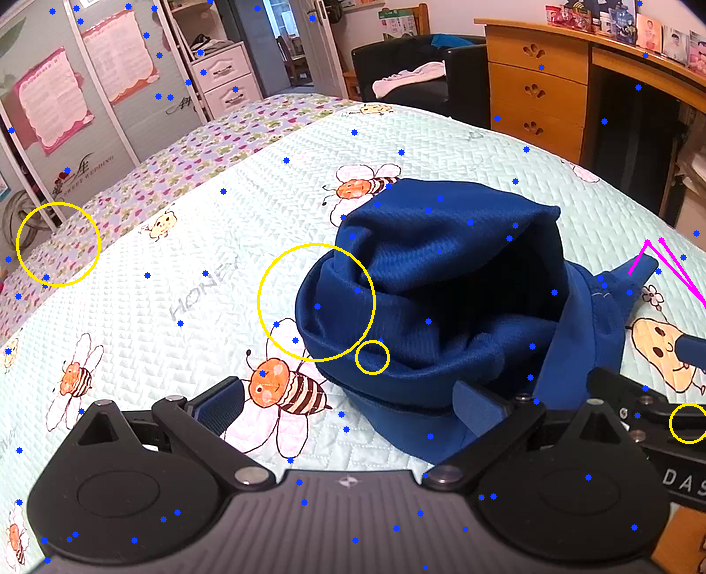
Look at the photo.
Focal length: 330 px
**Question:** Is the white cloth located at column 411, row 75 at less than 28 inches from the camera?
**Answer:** no

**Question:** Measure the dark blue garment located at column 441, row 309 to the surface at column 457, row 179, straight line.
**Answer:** 13.0 inches

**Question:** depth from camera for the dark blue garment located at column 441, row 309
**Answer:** 8.3 inches

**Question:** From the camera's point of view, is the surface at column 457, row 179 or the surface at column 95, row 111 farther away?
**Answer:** the surface at column 95, row 111

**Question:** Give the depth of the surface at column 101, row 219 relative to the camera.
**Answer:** 32.9 inches

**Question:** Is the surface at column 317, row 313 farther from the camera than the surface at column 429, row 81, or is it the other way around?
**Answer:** the surface at column 429, row 81

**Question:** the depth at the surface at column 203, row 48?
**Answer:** 62.2 inches

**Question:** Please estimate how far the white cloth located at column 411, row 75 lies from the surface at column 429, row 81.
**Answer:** 4.3 inches

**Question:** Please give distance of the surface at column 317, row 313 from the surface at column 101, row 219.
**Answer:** 40.8 inches

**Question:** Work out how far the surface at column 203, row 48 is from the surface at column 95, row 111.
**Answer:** 33.1 inches

